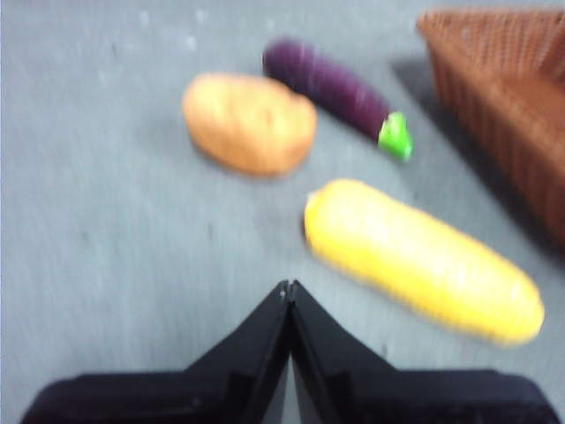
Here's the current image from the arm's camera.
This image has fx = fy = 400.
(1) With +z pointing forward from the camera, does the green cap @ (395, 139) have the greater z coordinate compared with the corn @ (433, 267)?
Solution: yes
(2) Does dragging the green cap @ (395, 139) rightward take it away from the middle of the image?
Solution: yes
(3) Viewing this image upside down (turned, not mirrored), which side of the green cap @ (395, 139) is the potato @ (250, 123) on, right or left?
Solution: right
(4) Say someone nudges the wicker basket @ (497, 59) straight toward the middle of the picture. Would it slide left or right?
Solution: left
